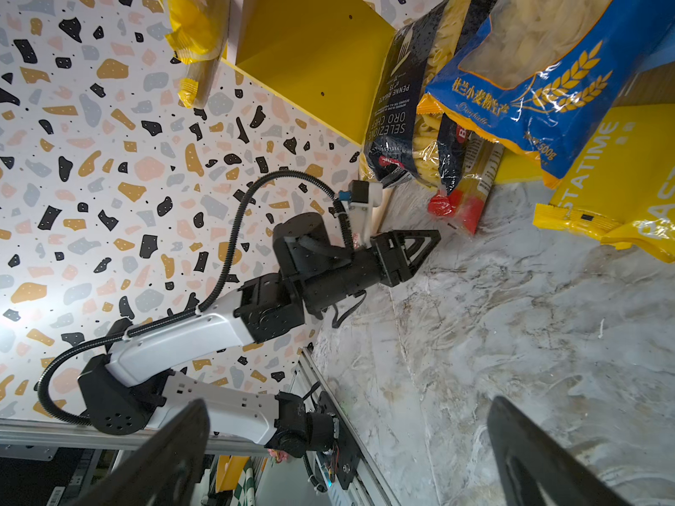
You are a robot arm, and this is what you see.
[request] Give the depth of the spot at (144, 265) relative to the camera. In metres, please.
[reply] I'd estimate 0.728 m.
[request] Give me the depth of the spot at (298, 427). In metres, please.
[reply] It's about 0.522 m away.
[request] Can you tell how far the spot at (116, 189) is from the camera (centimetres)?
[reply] 69.4 cm.
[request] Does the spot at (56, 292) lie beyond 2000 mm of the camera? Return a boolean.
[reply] False
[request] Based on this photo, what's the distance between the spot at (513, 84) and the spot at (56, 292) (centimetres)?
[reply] approx 92.5 cm
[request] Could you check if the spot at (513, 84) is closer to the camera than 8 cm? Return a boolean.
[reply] False
